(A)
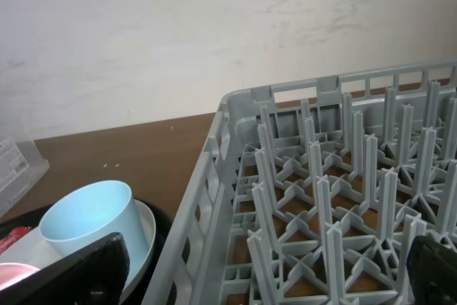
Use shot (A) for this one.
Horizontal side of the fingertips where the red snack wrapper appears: left
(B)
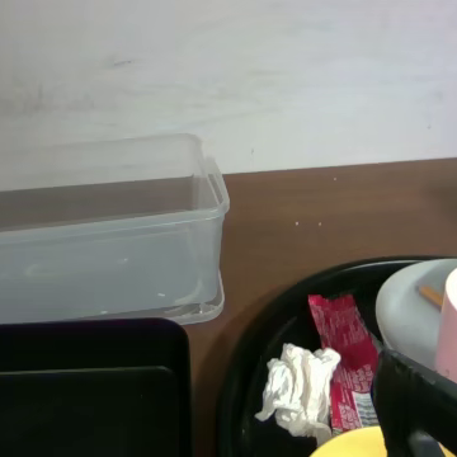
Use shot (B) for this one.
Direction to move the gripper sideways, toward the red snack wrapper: right.
